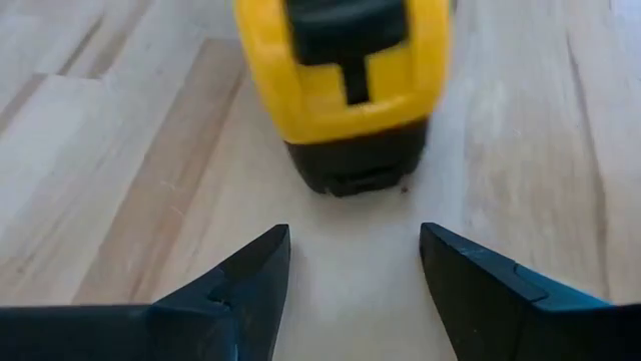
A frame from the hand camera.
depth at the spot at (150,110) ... 5.9 in.
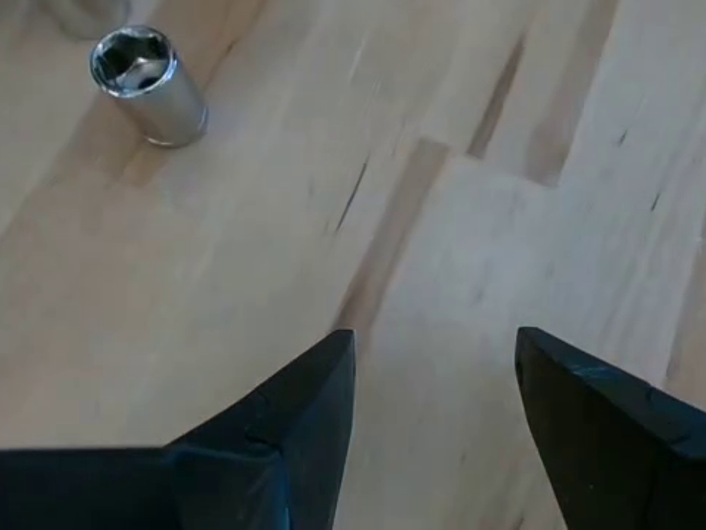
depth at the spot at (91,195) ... 5.4 in.
